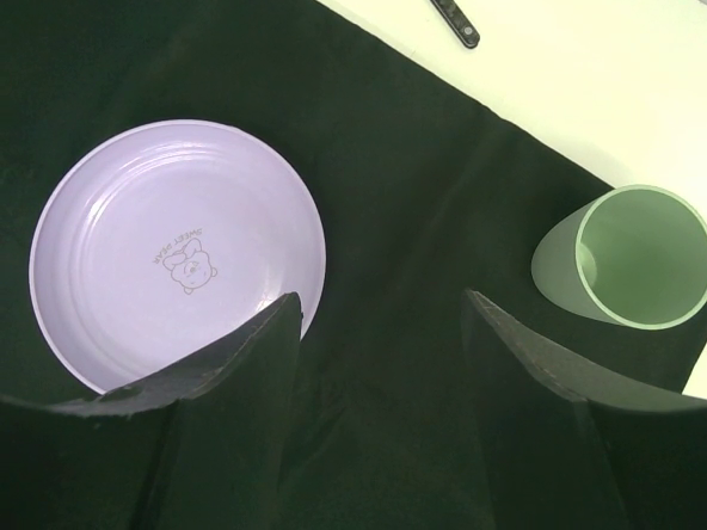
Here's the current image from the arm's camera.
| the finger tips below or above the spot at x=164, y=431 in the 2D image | above |
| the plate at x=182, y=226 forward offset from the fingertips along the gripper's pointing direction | 14.5 cm |
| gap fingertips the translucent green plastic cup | 23.7 cm |
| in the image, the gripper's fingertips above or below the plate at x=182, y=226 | below |
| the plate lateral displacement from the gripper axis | 14.5 cm left |
